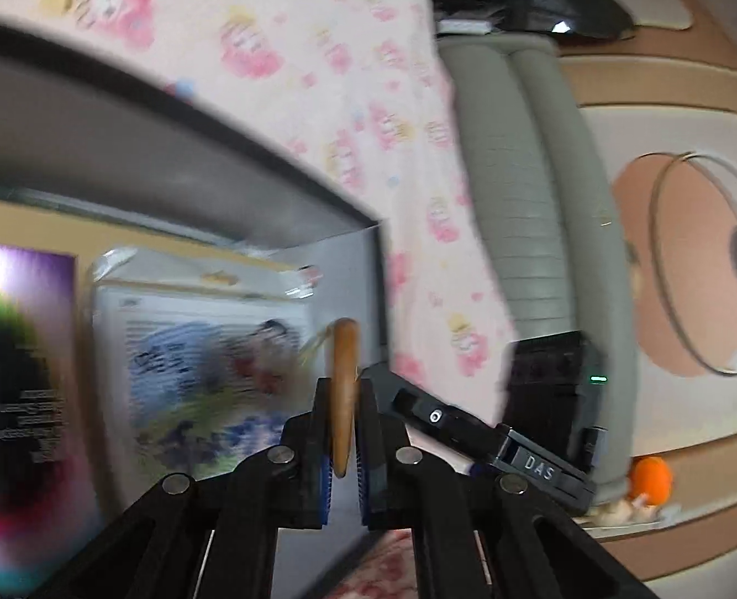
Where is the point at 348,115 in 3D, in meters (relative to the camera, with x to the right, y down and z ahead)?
(-0.023, -0.244, 0.402)

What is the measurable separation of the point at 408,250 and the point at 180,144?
1.334 ft

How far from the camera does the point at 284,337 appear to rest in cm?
22.1

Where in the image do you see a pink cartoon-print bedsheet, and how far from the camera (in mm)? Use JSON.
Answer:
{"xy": [321, 53], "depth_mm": 357}

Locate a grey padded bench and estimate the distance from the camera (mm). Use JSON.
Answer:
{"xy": [526, 174], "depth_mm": 870}

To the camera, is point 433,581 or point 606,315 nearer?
point 433,581

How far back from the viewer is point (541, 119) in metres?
0.911

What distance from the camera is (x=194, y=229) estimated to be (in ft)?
0.614

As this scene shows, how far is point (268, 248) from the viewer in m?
0.249

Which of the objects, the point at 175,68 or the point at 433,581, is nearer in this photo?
the point at 433,581

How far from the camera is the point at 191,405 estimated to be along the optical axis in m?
0.149

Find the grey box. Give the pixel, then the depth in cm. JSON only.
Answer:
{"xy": [178, 185], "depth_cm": 14.8}

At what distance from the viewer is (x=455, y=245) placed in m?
0.571

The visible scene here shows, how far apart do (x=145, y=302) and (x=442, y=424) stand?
0.143 m

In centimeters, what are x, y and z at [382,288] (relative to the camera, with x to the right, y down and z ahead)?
(1.1, -0.9, 27.3)

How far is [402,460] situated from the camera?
2.98 inches

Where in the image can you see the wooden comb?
(345, 384)

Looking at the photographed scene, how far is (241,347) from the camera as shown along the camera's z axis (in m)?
0.186

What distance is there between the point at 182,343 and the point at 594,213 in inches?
41.33

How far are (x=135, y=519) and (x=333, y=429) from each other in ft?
0.192

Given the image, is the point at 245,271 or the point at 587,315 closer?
the point at 245,271

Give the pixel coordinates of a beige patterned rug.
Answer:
(675,125)
